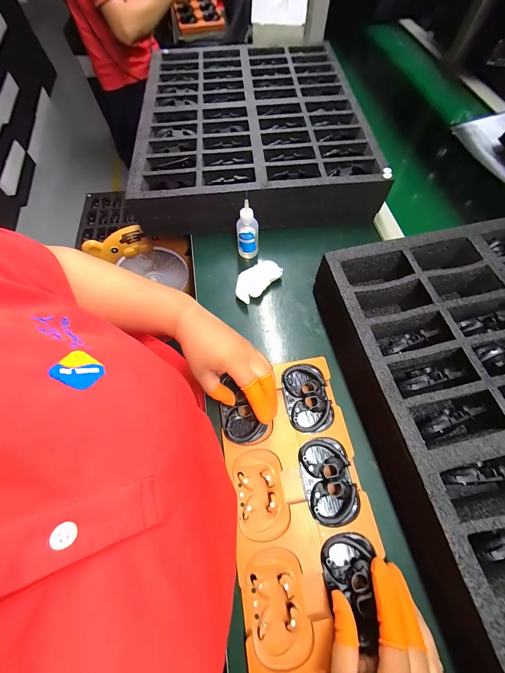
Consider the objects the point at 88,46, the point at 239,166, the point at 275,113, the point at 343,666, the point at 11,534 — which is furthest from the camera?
the point at 88,46

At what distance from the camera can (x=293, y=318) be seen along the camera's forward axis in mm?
405

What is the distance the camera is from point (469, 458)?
0.24 meters

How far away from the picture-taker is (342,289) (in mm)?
327

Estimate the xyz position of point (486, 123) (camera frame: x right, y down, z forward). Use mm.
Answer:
(555, -505, 600)

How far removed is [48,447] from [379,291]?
1.177ft

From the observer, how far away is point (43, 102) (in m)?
1.56

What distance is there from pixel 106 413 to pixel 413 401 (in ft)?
0.94

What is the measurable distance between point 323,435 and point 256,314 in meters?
0.20

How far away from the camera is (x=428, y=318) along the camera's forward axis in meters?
0.33

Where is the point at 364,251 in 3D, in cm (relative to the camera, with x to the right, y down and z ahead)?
(15.6, -11.9, 35.1)

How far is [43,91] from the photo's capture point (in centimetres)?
153.8

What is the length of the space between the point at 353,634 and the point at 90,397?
302mm

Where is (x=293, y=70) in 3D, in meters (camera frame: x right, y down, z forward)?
(0.094, -0.610, 0.579)

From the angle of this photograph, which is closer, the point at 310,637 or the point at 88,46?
the point at 310,637

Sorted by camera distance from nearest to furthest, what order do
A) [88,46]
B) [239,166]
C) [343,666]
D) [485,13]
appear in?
[343,666]
[239,166]
[485,13]
[88,46]

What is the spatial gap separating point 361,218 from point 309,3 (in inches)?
23.42

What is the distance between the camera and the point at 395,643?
0.20m

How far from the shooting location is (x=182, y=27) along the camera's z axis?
35.16 inches

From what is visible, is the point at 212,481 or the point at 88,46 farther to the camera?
the point at 88,46

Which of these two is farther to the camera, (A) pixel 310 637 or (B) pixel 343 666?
(A) pixel 310 637

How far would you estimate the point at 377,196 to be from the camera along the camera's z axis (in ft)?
1.45

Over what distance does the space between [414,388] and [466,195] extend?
3.417 ft
